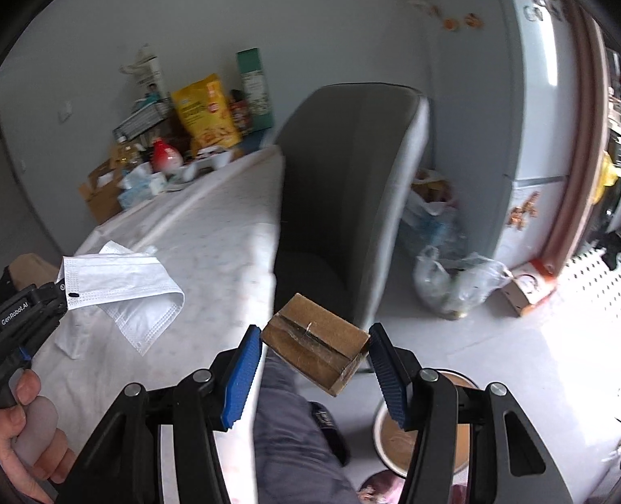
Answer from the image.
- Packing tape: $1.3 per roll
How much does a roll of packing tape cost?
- $1.3 per roll
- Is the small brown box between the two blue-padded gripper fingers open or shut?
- The small brown box is shut.
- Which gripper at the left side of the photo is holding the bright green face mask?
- The face mask held at the left is white, not bright green.
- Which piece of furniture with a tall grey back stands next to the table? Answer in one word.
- Chair
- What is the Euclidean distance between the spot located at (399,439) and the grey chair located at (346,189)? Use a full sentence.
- Between the spot located at (399,439) and the grey chair located at (346,189), the distance is 25.0 inches.
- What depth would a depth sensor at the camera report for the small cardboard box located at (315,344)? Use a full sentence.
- The z-distance from the camera to the small cardboard box located at (315,344) is 4.1 inches.
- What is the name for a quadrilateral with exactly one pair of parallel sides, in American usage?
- It is called a trapezoid.
